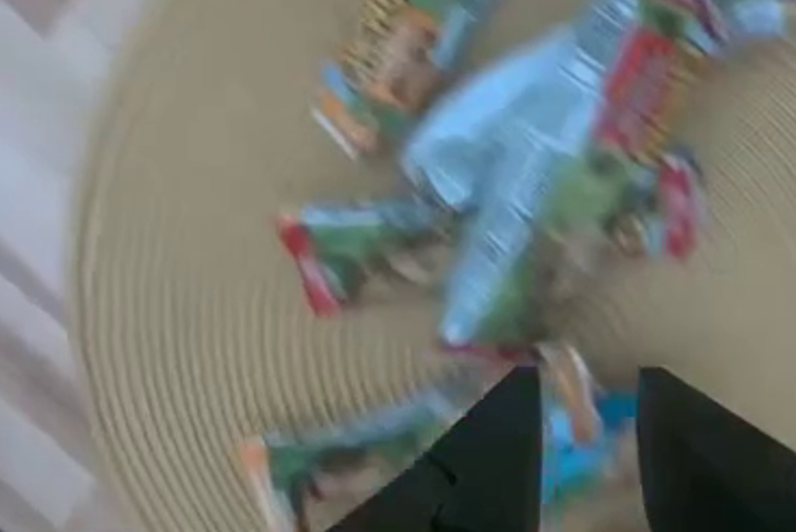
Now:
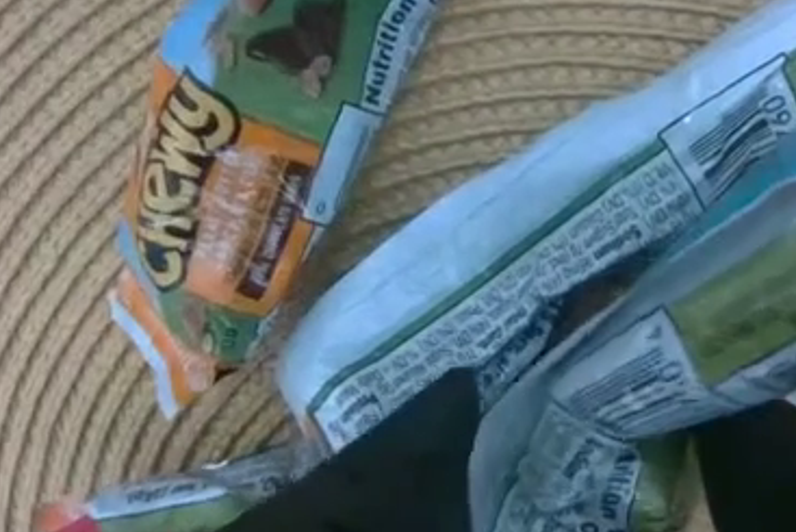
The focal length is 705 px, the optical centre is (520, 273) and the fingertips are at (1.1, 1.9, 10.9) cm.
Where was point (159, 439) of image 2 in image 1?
[346, 169]
